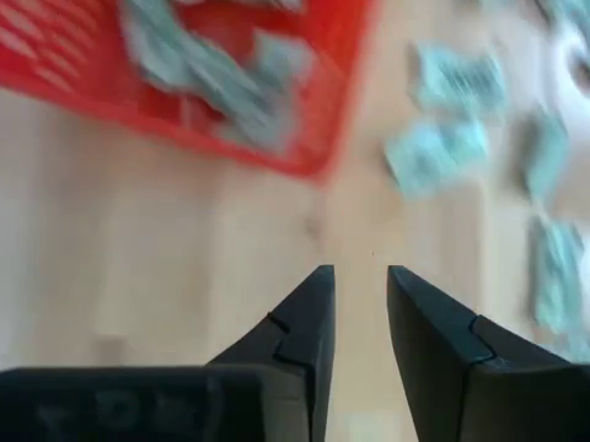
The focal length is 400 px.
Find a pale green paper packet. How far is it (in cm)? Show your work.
Location: (461, 86)
Edge pixels: (457, 110), (464, 58)
Span in the image = √((464 - 457)² + (110 - 58)²) = 52 px
Real span ≈ 3.0 cm
Depth = focal length · real span / span in the image = 400 · 3.0 / 52 = 23.1 cm
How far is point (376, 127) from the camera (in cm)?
20.1
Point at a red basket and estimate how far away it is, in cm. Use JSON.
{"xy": [37, 47], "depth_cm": 13.5}
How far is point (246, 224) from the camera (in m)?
0.18
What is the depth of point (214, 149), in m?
0.13
